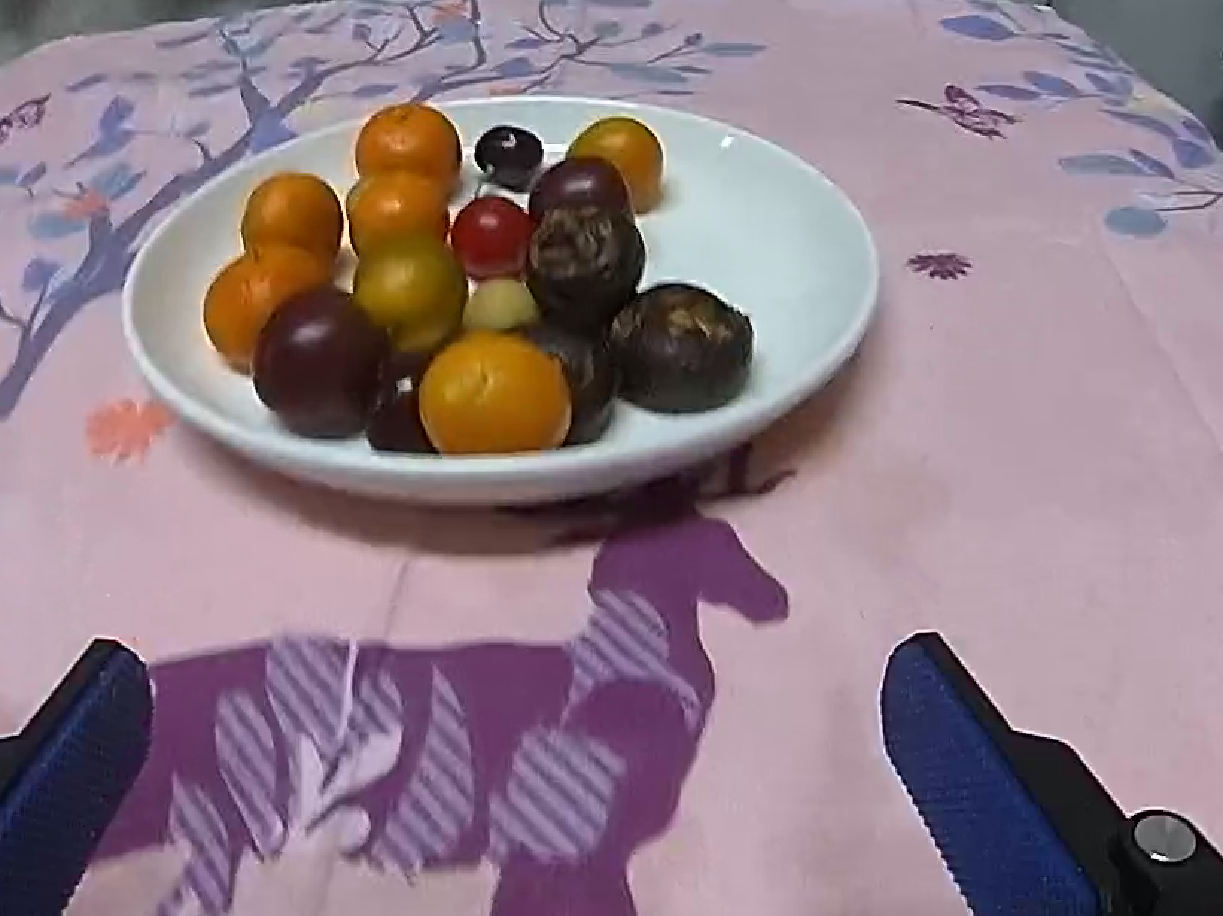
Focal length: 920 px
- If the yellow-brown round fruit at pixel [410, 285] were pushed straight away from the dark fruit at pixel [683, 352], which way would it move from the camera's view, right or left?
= left
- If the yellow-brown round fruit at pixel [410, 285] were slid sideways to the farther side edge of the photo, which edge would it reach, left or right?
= right
